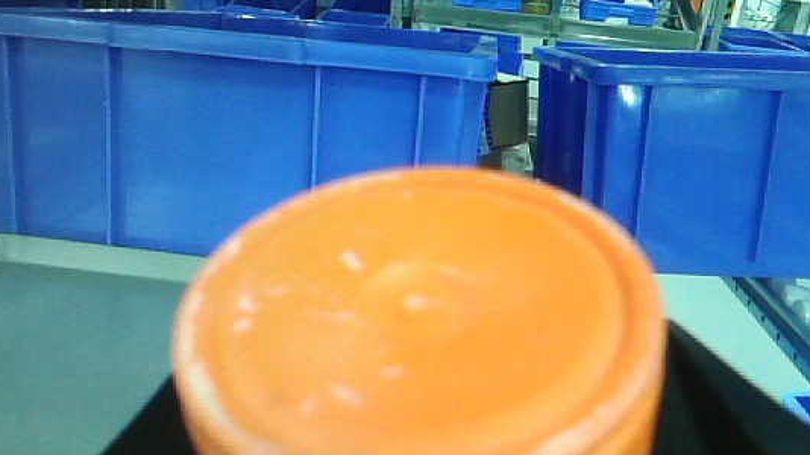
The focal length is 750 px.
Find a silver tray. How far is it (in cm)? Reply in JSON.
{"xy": [50, 331], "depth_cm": 42.2}
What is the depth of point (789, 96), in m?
0.599
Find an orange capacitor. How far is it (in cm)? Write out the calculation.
Location: (420, 345)
Edges: (173, 361), (663, 361)
Span in the image = 663 − 173 = 490 px
Real span ≈ 4.9 cm
Depth = focal length × real span / span in the image = 750 × 4.9 / 490 = 7.5 cm
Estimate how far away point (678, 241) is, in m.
0.640
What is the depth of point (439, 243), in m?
0.086
